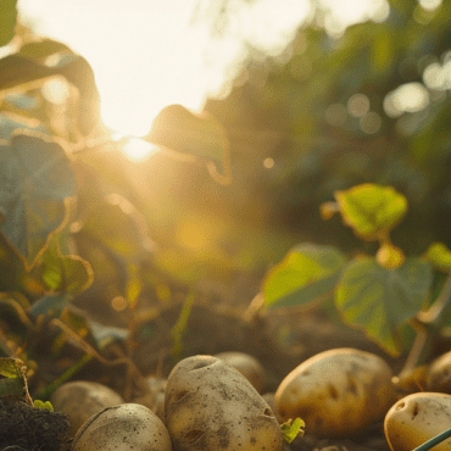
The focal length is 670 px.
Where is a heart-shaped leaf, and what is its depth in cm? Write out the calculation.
Pixel: (27, 188)
Endpoints: (12, 138), (44, 249)
Apparent span = √((44 − 12)² + (249 − 138)²) = 116 px
Physical span ≈ 7.7 cm
Distance from the camera = focal length × physical span ÷ apparent span = 670 × 7.7 ÷ 116 = 44.5 cm
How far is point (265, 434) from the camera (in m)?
0.418
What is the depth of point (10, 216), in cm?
43.1
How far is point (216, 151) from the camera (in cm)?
53.4
